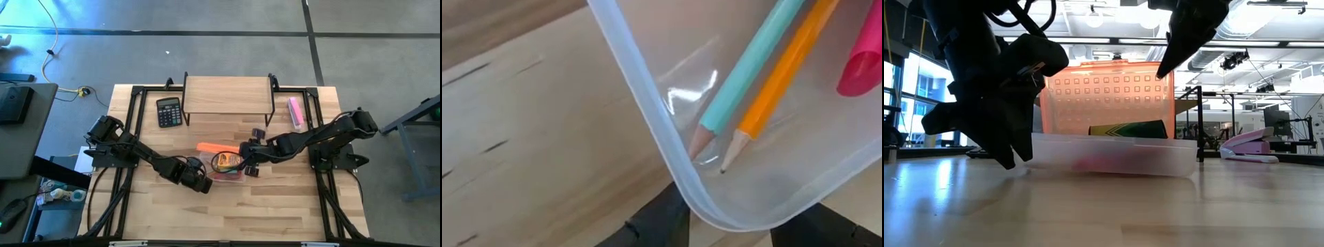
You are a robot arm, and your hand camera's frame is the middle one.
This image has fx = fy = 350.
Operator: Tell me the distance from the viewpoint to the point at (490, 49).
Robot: 4.2in.
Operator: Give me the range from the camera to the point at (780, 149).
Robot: 5.0in.
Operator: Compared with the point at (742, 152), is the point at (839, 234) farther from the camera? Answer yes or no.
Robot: No.
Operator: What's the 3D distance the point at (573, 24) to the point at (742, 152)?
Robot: 2.7in.
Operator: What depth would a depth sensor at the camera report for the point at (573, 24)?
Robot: 4.4in.
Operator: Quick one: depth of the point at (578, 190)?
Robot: 4.5in.
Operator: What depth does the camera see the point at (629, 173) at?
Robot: 4.6in.
